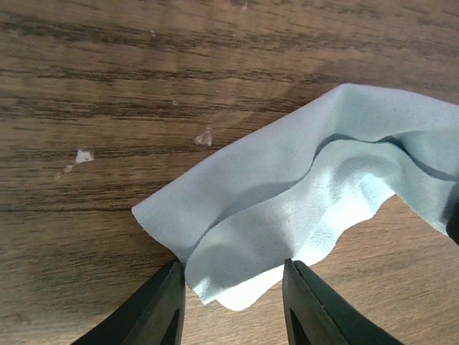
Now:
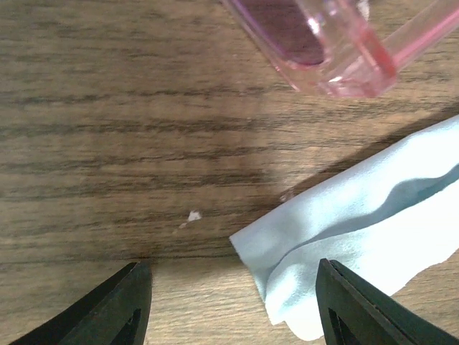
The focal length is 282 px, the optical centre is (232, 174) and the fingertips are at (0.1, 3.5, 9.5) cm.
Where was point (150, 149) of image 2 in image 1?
[13, 59]
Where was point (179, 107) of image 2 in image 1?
[54, 2]
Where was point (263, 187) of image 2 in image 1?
[174, 123]
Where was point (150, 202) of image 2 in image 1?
[17, 134]
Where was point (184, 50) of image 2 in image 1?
out of view
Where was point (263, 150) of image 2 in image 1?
[172, 76]
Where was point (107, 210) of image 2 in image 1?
out of view
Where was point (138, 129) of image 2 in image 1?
out of view
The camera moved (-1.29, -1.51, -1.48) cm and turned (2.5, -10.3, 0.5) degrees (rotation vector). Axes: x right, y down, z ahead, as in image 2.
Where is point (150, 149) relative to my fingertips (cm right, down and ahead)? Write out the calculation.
Same point in image 1: (13, 59)
Lens distortion: small
Without the rotation = (13, 59) rotated by (-2.5, 10.3, -0.5) degrees = (87, 86)
Shift in x = 87 - 150 = -63 px
Pixels from centre = 87 - 232 = -145 px
Depth = (focal length * move right - pixels from centre * move ahead) / shift = (282 * (-1.29) - (-145) * (-1.48)) / (-63) = (-363.78 - 214.6) / (-63) = -578.38 / (-63) = 9.2 cm
Right of the camera = (x - centre x) * depth / focal length = (150 - 232) * 9.2 / 282 = -2.7 cm
Down from the camera = (y - centre y) * depth / focal length = (149 - 174) * 9.2 / 282 = -0.8 cm
Offset = (right, down, depth) - fingertips = (-2.7, -0.8, 9.2) - (0.1, 3.5, 9.5) = (-2.8, -4.3, -0.3) cm
Between the fingers? no
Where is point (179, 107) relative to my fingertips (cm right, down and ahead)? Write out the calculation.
Same point in image 1: (54, 2)
Lens distortion: small
Without the rotation = (54, 2) rotated by (-2.5, 10.3, -0.5) degrees = (120, 34)
Shift in y = 34 - 107 = -73 px
Pixels from centre = 34 - 174 = -140 px
Depth = (focal length * move down - pixels from centre * move ahead) / shift = (282 * (-1.51) - (-140) * (-1.48)) / (-73) = (-425.82 - 207.2) / (-73) = -633.02 / (-73) = 8.7 cm
Right of the camera = (x - centre x) * depth / focal length = (179 - 232) * 8.7 / 282 = -1.6 cm
Down from the camera = (y - centre y) * depth / focal length = (107 - 174) * 8.7 / 282 = -2.1 cm
Offset = (right, down, depth) - fingertips = (-1.6, -2.1, 8.7) - (0.1, 3.5, 9.5) = (-1.7, -5.6, -0.8) cm
Between the fingers? no
